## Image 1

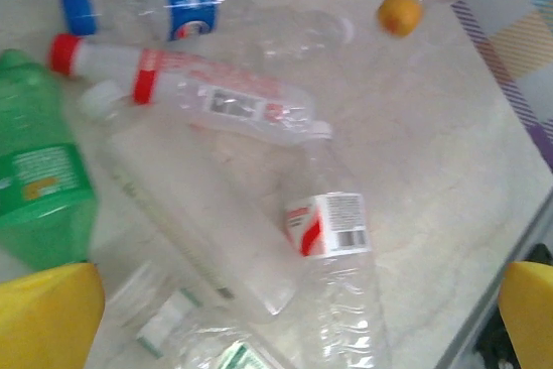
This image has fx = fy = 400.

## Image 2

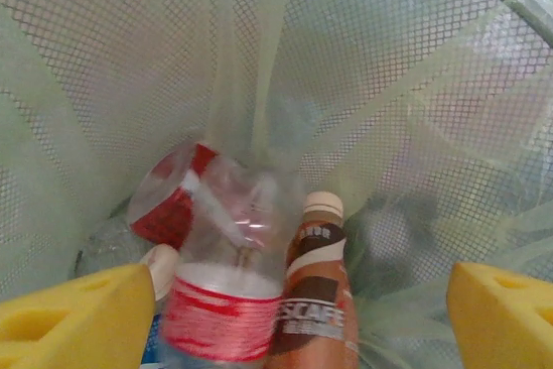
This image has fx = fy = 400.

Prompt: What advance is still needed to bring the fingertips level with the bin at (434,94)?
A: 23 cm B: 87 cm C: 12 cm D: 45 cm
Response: C: 12 cm

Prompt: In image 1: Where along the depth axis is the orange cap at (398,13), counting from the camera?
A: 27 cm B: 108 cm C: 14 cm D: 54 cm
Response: A: 27 cm

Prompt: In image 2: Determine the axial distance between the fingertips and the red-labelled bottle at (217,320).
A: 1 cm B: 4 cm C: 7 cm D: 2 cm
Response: C: 7 cm

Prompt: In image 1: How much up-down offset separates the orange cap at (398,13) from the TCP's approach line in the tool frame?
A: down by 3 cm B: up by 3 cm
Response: B: up by 3 cm

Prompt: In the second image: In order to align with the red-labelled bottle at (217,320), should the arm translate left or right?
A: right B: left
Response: B: left

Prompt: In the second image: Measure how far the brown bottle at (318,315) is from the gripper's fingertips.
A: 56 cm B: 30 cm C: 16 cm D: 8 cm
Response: C: 16 cm

